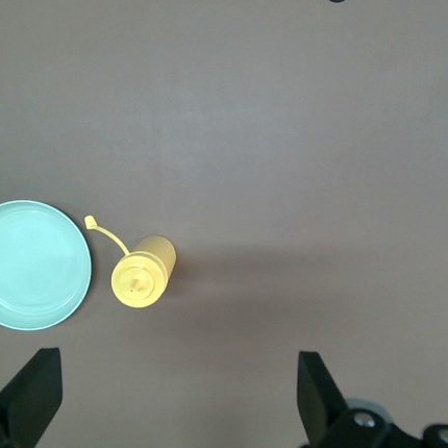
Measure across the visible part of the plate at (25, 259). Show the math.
Physical span ~ 19.8 cm
Edges: (25, 200), (25, 329)
Apparent span = 329 - 200 = 129 px
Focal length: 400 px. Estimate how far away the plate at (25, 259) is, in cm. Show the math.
Distance from the camera = focal length * physical span / apparent span = 400 * 19.8 / 129 = 61.4 cm
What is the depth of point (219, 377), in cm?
64.1
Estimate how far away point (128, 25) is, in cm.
59.7
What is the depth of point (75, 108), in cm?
60.7
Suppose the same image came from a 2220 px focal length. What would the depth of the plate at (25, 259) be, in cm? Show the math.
Distance from the camera = focal length * physical span / apparent span = 2220 * 19.8 / 129 = 340.7 cm
